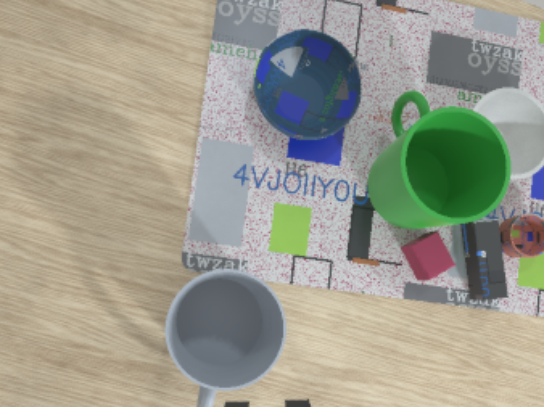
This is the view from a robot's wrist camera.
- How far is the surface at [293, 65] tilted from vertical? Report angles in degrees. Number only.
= 58
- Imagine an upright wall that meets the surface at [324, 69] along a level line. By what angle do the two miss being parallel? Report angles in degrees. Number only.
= 54
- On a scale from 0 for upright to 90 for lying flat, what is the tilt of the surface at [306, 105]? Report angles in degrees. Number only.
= 90
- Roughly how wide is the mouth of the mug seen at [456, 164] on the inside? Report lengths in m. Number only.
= 0.091
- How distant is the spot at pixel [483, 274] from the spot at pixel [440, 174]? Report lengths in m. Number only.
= 0.110
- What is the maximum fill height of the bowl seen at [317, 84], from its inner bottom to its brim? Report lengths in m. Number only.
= 0.035
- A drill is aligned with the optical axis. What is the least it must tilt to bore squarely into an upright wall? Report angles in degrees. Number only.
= 77
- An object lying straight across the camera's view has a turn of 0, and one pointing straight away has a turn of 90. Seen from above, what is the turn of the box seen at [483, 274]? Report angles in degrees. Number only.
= 83
